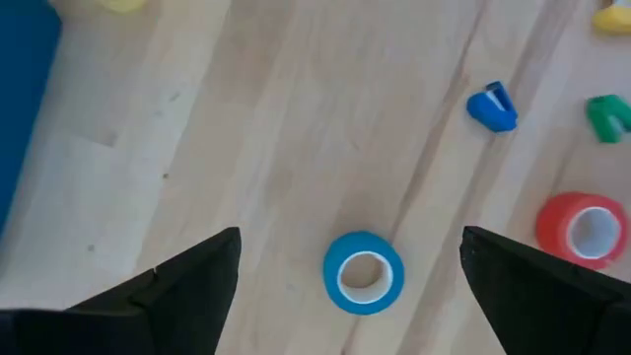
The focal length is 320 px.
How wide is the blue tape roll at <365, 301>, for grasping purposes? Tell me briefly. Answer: In reality, the blue tape roll at <365, 301> is 6.1cm wide.
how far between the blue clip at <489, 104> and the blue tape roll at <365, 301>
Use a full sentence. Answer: The actual distance between the blue clip at <489, 104> and the blue tape roll at <365, 301> is close to 18.1cm.
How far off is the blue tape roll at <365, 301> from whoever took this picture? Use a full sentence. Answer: Relative to the camera, the blue tape roll at <365, 301> sits at a depth of 24.6cm.
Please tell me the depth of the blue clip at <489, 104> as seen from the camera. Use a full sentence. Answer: The z-distance from the camera to the blue clip at <489, 104> is 24.6cm.
